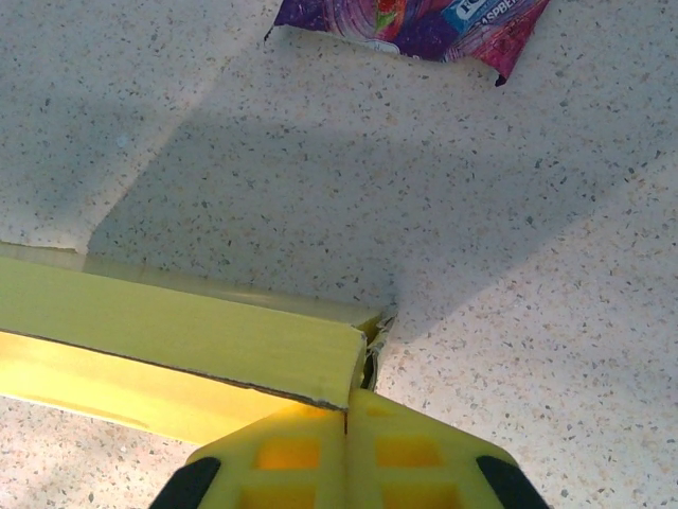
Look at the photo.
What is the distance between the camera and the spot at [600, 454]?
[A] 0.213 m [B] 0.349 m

A

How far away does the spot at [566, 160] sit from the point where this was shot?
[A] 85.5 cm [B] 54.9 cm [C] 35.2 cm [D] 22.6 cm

D

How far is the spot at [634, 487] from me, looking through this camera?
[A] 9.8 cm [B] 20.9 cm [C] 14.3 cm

B

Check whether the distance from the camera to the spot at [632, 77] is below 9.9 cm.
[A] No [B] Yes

A

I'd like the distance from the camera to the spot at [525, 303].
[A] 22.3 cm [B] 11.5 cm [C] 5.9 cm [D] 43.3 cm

A

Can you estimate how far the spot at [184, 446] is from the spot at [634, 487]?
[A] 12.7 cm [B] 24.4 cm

B

